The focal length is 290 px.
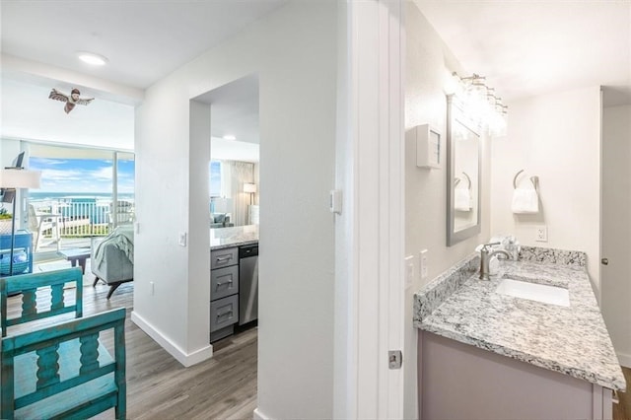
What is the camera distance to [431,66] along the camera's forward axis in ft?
4.54

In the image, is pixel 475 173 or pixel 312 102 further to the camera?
pixel 475 173

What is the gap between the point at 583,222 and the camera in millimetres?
2119

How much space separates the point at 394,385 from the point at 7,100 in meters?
4.55

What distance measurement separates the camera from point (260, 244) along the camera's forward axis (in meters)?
1.61

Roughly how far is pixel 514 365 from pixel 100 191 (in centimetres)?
748

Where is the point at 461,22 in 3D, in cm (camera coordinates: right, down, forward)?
(68, -87, 136)

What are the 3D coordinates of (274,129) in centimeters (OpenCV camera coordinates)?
(-21, -42, 154)

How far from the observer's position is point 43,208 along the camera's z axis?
559cm

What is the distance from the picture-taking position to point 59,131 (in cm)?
468

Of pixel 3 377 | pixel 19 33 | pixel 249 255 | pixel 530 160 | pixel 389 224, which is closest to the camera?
pixel 389 224

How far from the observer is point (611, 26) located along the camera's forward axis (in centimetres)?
138

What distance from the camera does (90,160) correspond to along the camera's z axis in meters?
6.14

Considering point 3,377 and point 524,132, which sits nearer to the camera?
point 3,377

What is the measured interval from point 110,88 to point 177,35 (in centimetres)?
117

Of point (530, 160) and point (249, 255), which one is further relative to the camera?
point (249, 255)

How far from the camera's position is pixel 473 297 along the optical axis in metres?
1.50

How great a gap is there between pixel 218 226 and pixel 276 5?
594 cm

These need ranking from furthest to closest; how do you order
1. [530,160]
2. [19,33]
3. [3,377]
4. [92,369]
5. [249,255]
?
[249,255], [530,160], [19,33], [92,369], [3,377]

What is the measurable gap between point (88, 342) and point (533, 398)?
169cm

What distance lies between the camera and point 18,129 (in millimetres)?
4527

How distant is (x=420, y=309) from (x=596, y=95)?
2.13 metres

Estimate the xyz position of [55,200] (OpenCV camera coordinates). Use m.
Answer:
(-5.09, -0.18, 5.76)
